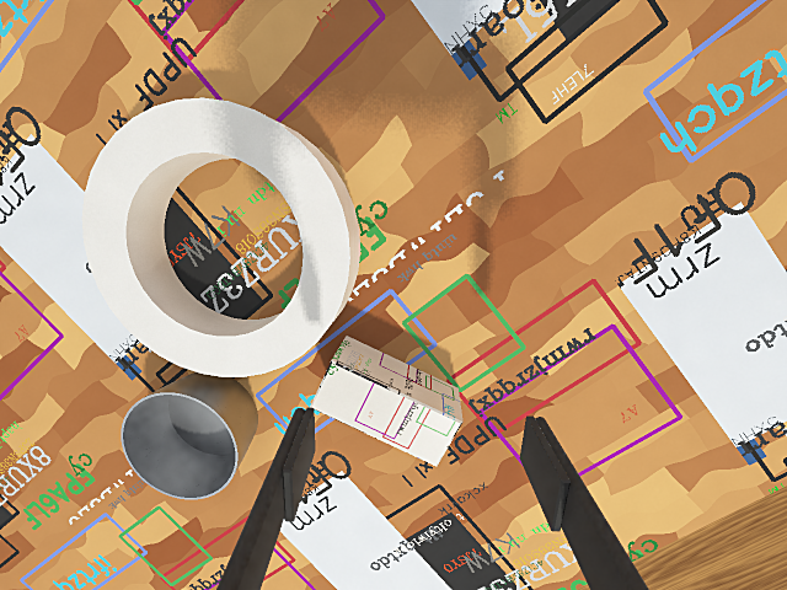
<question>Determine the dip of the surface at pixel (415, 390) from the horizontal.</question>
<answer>Around 90 degrees</answer>
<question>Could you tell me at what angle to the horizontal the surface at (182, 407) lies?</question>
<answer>Around 0 degrees</answer>
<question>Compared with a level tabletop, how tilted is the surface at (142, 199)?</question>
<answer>Around 90 degrees</answer>
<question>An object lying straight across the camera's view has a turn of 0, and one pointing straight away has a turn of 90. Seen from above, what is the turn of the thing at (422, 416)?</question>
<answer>Around 25 degrees</answer>
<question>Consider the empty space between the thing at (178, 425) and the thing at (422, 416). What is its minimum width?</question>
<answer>Around 4.0 cm</answer>
